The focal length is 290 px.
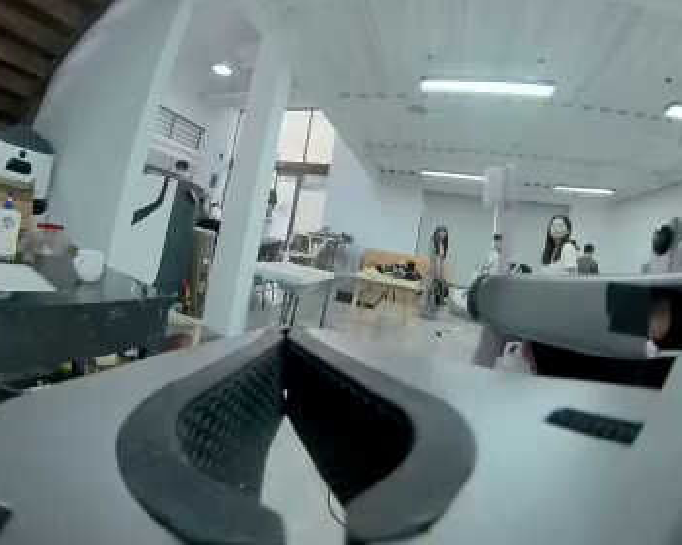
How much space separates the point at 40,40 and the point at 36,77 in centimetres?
38.1

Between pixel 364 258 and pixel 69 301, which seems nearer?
pixel 69 301

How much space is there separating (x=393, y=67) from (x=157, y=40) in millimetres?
2237

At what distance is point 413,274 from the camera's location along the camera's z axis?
390.9cm

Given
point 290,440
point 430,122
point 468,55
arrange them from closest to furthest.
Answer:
1. point 290,440
2. point 468,55
3. point 430,122

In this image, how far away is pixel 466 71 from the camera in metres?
2.367

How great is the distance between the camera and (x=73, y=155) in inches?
48.99

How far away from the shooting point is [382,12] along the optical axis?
1.710 meters

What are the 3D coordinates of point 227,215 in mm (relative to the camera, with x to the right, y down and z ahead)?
(-782, -375, 1909)

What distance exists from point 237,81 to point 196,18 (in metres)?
1.759

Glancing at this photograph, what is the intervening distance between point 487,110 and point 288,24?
8.381 feet

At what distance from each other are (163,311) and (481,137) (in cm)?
451.7

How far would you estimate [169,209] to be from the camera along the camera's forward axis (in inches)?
66.85

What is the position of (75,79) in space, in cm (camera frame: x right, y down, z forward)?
(-189.9, -130.3, 126.8)

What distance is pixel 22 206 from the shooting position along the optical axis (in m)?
0.938

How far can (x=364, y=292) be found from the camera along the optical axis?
5286 mm

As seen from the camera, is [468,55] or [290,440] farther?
[468,55]

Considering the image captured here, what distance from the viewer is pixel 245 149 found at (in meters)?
1.851

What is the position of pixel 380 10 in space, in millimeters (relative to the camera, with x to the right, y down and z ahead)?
(389, -1939, 1690)

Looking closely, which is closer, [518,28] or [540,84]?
[518,28]

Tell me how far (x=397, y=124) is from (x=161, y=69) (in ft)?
11.166

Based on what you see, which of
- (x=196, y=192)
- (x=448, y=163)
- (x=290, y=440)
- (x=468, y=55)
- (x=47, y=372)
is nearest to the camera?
(x=47, y=372)

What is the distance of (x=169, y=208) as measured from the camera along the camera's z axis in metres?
1.694
